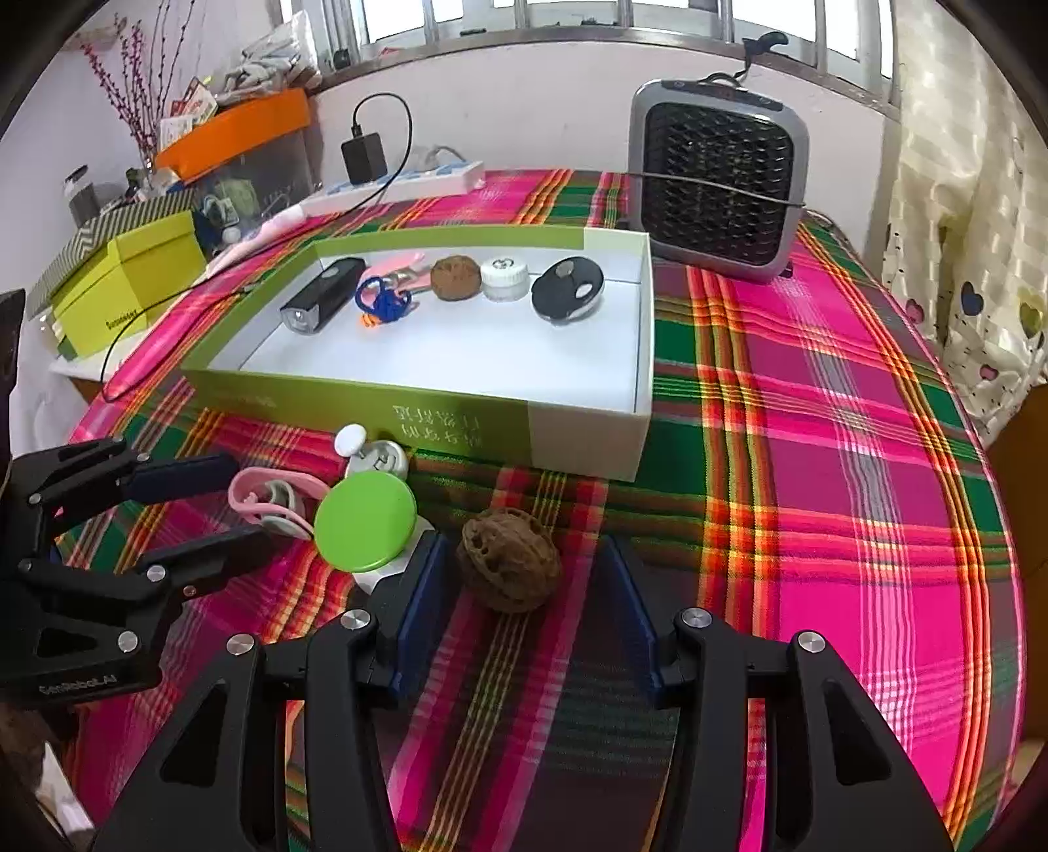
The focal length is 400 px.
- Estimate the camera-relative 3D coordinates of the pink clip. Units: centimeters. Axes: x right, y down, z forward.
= -9.9, 2.3, 13.5
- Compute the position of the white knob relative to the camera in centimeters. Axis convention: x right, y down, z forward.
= -5.5, 0.4, 13.6
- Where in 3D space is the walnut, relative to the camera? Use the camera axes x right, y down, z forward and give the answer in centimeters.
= -0.3, 3.2, 10.2
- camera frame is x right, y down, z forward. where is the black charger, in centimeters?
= -19.2, -34.5, 37.7
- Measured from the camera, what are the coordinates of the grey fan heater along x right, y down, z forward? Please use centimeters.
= 11.7, -15.2, 18.4
